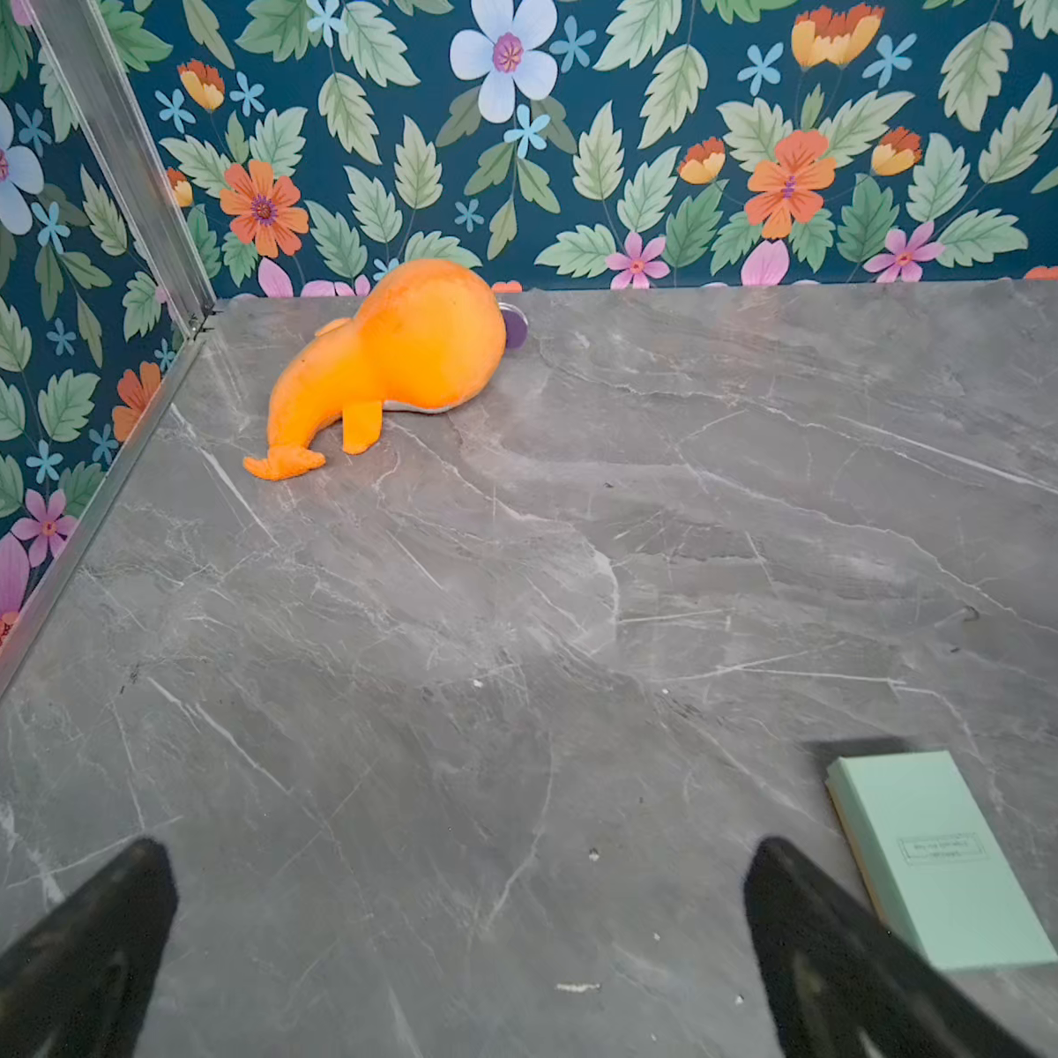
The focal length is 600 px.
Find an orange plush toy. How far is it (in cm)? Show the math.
Location: (412, 358)
Edges: (257, 476), (489, 287)
Size in pixels = √((489 - 257)² + (476 - 287)²) = 299 px
Real size ≈ 21.9 cm
Distance = focal length × real size / size in pixels = 600 × 21.9 / 299 = 43.9 cm
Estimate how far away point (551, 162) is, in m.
0.522
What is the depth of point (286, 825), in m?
0.312
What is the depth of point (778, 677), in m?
0.337
